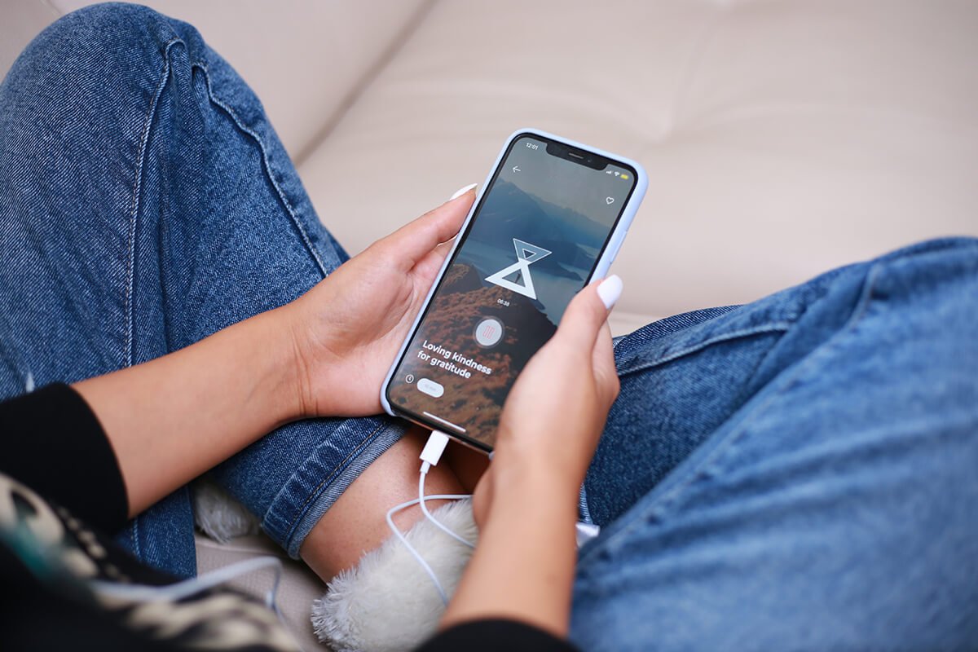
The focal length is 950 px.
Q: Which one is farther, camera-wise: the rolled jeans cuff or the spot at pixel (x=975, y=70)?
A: The spot at pixel (x=975, y=70)
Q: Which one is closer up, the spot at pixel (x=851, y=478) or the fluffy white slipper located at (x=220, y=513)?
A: The spot at pixel (x=851, y=478)
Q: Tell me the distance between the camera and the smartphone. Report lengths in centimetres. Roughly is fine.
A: 44 centimeters
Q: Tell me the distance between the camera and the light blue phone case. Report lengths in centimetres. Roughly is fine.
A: 43 centimeters
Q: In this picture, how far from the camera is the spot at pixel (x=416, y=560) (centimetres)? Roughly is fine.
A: 39 centimeters
